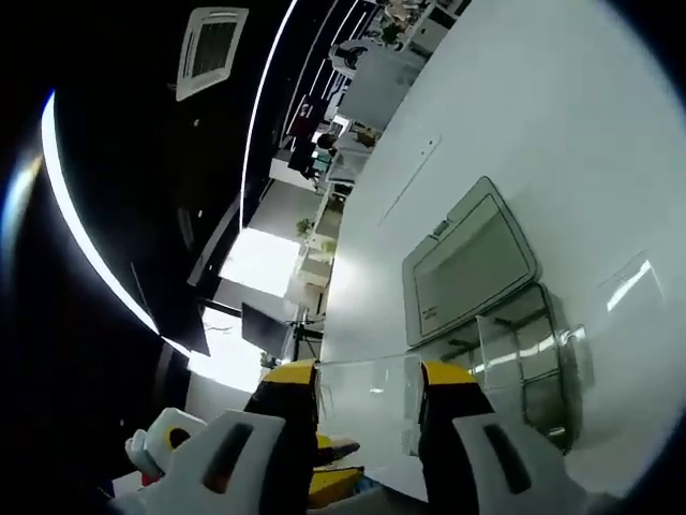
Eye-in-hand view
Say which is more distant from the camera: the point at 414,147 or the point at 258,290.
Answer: the point at 258,290
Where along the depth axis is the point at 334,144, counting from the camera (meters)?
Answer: 2.10 m
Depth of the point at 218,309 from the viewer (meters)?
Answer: 0.91 m
